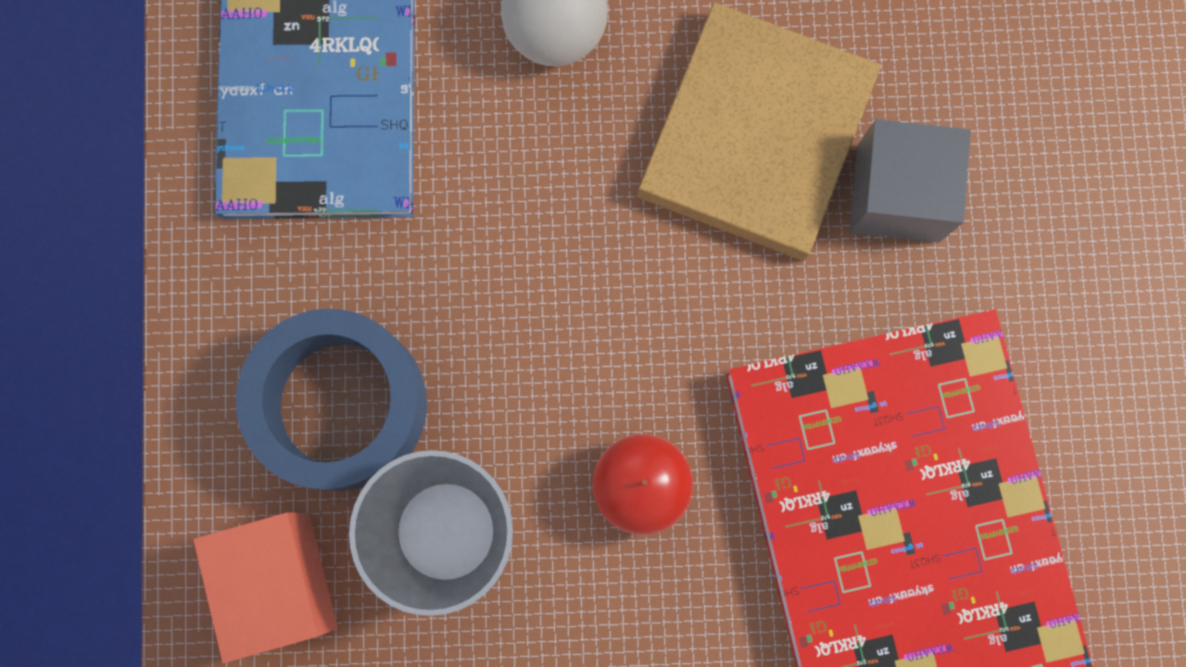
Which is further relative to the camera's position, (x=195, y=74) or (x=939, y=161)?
(x=195, y=74)

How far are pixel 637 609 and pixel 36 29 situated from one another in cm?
122.9

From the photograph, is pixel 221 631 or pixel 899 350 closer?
pixel 221 631

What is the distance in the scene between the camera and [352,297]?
849 mm

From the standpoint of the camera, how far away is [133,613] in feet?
5.114

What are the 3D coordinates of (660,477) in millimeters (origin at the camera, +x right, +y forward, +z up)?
(39, 778, -84)

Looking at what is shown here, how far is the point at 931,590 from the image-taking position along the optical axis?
795 mm

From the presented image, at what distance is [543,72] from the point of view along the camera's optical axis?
870 millimetres

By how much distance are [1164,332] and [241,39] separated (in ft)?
2.012

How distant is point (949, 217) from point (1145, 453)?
199mm

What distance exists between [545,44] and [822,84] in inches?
6.94

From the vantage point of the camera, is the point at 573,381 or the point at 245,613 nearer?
the point at 245,613

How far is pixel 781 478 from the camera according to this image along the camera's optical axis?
804mm

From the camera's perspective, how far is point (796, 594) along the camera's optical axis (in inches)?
31.29

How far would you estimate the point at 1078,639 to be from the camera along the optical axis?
79.1 cm

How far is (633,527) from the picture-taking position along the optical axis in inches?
30.98

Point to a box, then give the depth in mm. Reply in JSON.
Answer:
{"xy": [759, 132], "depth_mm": 839}

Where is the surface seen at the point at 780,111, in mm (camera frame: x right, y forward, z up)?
(118, 841, 139)
